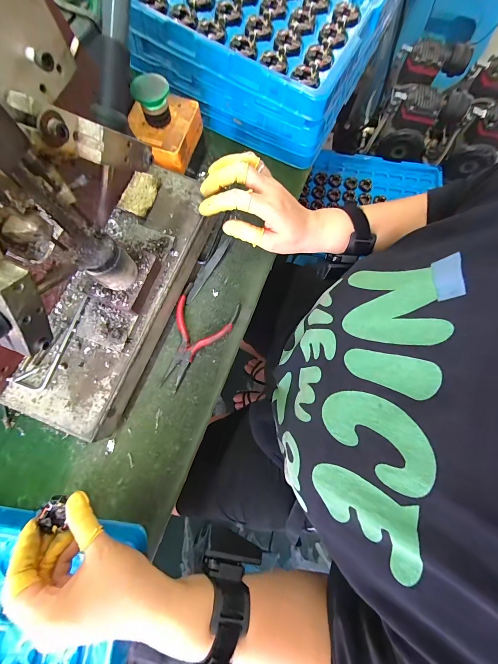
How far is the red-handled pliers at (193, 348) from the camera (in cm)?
32.7
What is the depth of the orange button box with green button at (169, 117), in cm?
31.2
